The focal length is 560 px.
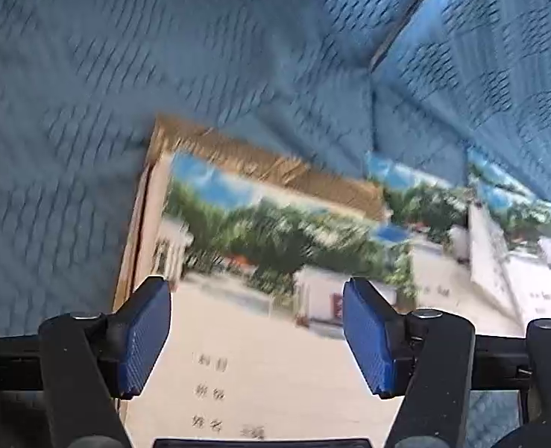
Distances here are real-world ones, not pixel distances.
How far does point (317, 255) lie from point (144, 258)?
0.11 m

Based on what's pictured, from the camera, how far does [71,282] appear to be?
301 millimetres

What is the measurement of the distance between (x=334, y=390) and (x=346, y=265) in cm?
8.5

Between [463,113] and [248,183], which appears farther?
[463,113]

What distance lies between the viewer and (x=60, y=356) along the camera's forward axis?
0.09 m

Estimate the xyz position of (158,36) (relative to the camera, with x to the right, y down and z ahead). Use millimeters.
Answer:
(-100, -158, 444)

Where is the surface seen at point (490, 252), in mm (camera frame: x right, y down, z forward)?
(199, 30, 486)

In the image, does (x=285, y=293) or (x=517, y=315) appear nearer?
(x=285, y=293)

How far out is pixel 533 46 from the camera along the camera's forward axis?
1.716ft

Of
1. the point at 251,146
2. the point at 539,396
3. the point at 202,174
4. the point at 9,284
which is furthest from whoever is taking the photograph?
the point at 251,146

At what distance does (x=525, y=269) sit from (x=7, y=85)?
48.0 centimetres

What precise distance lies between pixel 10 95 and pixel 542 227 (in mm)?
532

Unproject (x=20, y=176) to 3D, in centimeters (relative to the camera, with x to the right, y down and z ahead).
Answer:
(-15.7, -2.6, 31.5)

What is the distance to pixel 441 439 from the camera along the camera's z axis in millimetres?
65

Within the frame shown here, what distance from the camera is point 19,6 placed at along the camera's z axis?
1.251 ft

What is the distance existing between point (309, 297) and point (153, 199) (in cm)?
10.8

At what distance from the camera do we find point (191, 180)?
32.8 centimetres

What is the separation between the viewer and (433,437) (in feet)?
0.21

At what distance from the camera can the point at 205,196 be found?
328 millimetres

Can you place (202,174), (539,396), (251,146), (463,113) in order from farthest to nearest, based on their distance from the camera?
(463,113)
(251,146)
(202,174)
(539,396)

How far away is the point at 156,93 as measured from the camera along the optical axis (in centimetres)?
41.0

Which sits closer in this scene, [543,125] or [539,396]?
[539,396]
